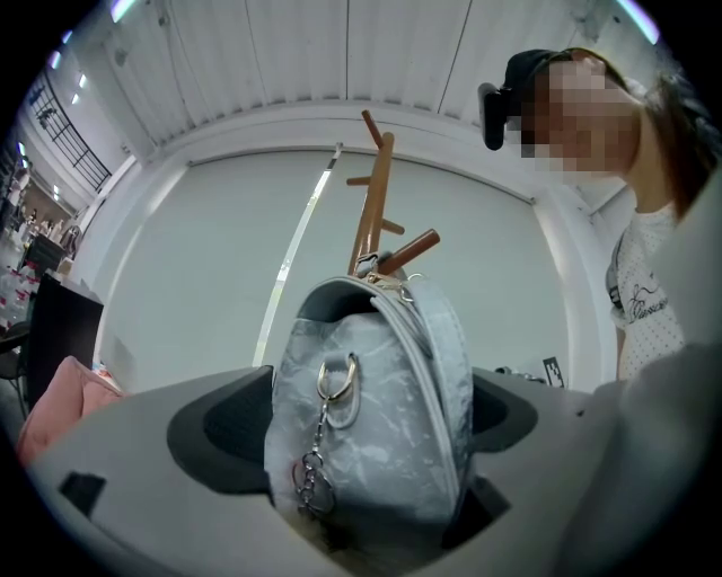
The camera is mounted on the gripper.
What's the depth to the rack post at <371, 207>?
It's roughly 23.4cm from the lens.
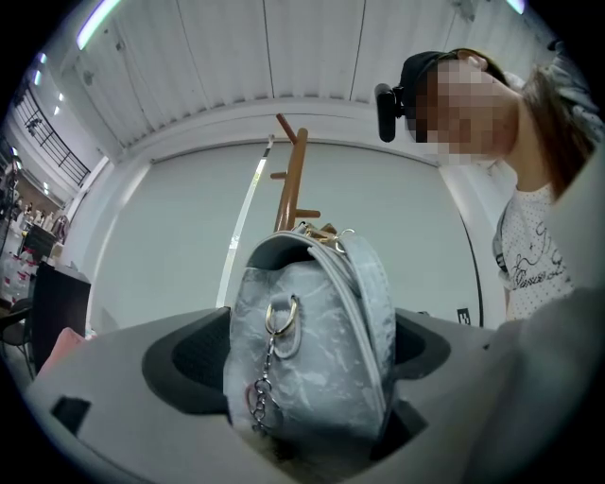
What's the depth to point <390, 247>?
It's roughly 71.0cm from the lens.
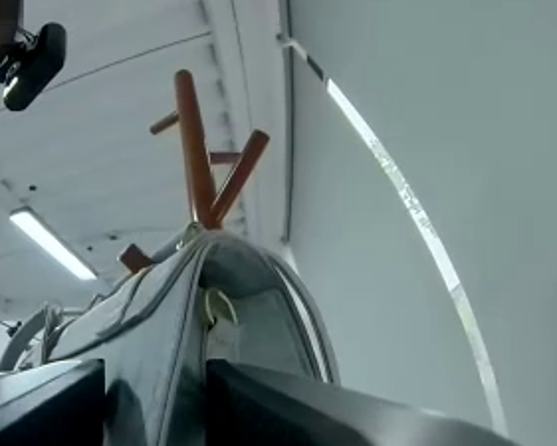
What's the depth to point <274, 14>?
It's roughly 118.1cm from the lens.
